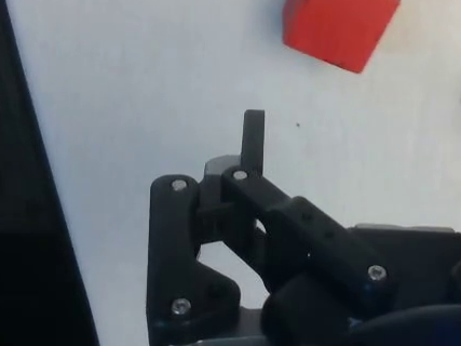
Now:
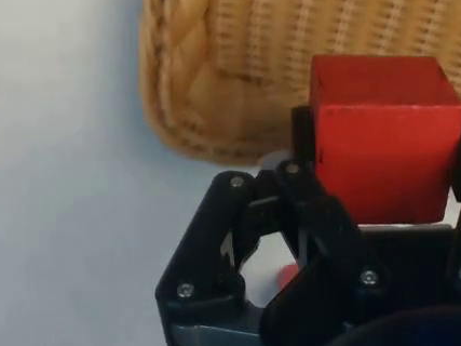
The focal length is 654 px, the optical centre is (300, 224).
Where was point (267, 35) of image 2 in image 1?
out of view
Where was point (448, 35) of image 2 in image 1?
out of view
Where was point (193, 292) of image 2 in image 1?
moved
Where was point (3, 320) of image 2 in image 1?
[236, 47]
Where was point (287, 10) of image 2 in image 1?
out of view
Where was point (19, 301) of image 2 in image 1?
[258, 31]
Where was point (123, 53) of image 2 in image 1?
out of view
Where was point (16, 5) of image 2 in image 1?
out of view
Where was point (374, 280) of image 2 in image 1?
moved
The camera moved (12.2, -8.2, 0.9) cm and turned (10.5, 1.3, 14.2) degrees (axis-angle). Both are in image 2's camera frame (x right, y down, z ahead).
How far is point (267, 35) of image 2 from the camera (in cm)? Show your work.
Match in image 1: out of view, so can't triangulate
Estimated depth ≈ 35.6 cm
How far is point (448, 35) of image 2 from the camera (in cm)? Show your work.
Match in image 1: out of view, so can't triangulate
Estimated depth ≈ 37.3 cm
